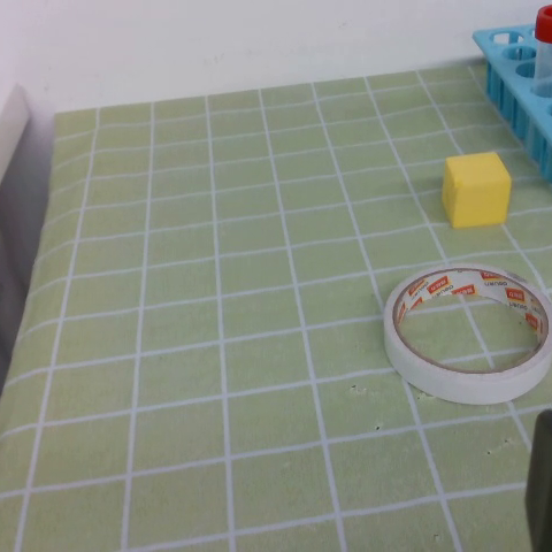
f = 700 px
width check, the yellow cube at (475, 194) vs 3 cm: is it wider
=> Yes
